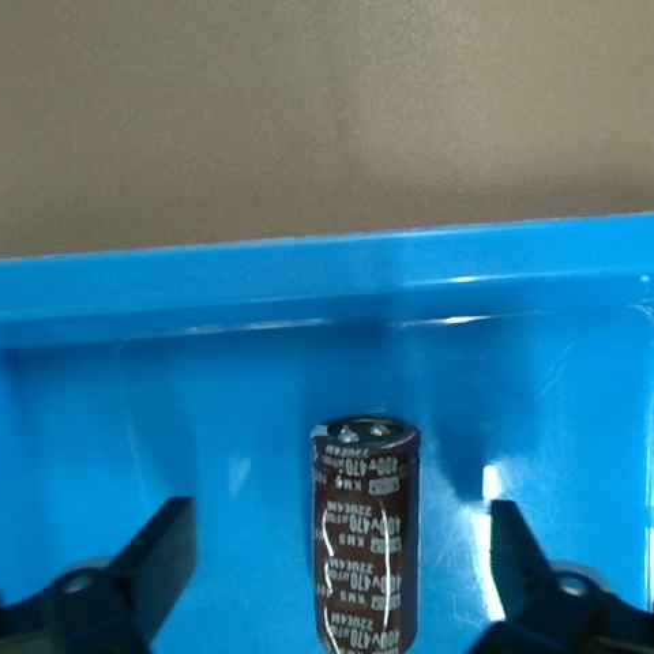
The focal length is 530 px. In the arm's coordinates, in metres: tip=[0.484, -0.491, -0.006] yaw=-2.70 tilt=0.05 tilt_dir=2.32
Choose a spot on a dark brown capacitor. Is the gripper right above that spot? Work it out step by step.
Dark brown capacitor: at (364, 532)
Where the gripper would land: (341, 532)
Error right in the picture ≈ 0.007 m
Error up in the picture ≈ 0.015 m
Picture right, in the arm's axes = (cos(yaw), sin(yaw)) = (cos(-2.70), sin(-2.70)) = (-0.904, -0.427)
Picture up, in the arm's axes = (-sin(yaw), cos(yaw)) = (0.427, -0.904)
Move = error right * picture right + error up * picture up = 0.007 * (-0.904, -0.427) + 0.015 * (0.427, -0.904) = (0.000, -0.017) m
New position = tip + move = (0.484, -0.491) + (0.000, -0.017) = (0.484, -0.508) m
Distance to move = sqrt(0.000^2 + (-0.017)^2) = 0.017 m
Lined up (within 0.02 m)? 0.017 < 0.02, so yes
